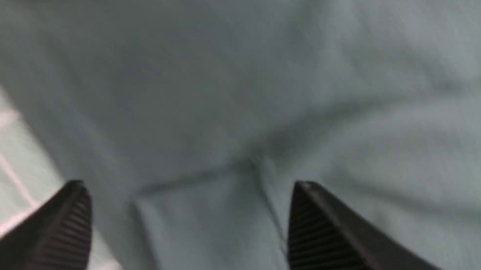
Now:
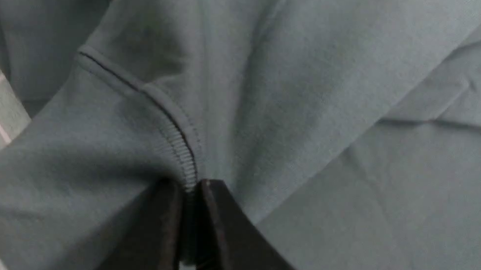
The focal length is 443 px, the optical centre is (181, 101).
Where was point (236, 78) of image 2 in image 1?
out of view
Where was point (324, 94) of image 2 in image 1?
out of view
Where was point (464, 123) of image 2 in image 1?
out of view
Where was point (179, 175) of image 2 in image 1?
moved
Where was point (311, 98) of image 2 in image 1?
out of view
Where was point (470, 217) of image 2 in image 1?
out of view
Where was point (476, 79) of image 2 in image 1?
out of view
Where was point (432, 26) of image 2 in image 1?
out of view
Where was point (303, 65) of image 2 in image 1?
out of view
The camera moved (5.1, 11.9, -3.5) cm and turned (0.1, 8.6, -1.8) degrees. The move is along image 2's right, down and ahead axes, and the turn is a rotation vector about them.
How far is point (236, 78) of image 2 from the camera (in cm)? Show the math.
Same point in image 1: out of view, so can't triangulate
Estimated depth ≈ 18.1 cm
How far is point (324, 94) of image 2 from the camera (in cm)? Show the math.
Same point in image 1: out of view, so can't triangulate
Estimated depth ≈ 18.2 cm
